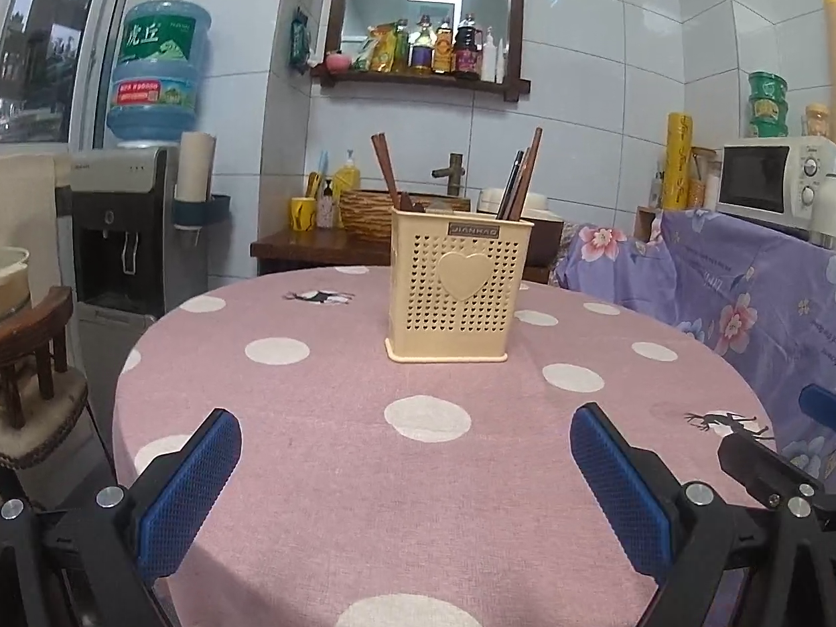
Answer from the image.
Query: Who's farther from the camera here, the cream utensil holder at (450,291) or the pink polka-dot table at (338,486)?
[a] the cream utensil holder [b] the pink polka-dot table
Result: [a]
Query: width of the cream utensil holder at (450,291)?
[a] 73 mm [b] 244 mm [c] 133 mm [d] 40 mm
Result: [c]
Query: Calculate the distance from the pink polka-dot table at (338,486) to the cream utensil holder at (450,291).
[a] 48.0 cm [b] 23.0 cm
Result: [b]
